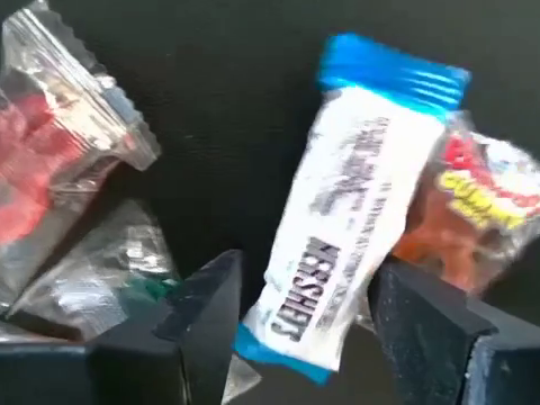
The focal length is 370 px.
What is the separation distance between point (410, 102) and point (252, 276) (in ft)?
0.21

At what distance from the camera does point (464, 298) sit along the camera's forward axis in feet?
0.24

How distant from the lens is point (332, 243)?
0.280 ft

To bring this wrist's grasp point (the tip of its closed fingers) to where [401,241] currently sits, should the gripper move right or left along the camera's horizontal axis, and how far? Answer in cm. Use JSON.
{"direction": "right", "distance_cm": 2.3}

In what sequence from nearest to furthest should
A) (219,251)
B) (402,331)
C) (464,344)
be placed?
(464,344) → (402,331) → (219,251)

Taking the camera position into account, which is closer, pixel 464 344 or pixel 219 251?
pixel 464 344

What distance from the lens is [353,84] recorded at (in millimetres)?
78

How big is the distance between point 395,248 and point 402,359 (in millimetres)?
27

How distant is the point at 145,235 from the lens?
0.10m

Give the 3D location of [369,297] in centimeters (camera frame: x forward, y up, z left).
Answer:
(9.8, -2.6, -2.7)

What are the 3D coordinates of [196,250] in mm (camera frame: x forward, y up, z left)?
(104, -14, 21)

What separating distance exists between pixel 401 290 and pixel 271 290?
0.03 meters

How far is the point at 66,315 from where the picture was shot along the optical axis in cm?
9.6

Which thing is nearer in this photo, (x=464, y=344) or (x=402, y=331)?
(x=464, y=344)

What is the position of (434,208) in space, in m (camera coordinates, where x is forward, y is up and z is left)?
(0.090, -0.002, -0.041)

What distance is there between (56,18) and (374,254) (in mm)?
88

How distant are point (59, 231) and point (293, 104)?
6.8 centimetres

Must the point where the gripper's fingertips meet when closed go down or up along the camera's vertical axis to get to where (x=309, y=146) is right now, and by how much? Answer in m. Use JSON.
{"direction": "up", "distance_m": 0.031}

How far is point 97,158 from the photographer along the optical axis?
0.08m

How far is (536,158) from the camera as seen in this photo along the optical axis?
0.317 ft

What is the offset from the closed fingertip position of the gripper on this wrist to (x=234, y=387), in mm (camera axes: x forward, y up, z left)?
(10, -42, 23)

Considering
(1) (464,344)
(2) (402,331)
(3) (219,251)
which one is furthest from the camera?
(3) (219,251)

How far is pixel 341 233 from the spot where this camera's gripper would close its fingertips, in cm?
2.7

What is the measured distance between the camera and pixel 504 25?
8.4 cm

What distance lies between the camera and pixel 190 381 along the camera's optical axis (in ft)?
0.20

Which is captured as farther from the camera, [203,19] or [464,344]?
[203,19]
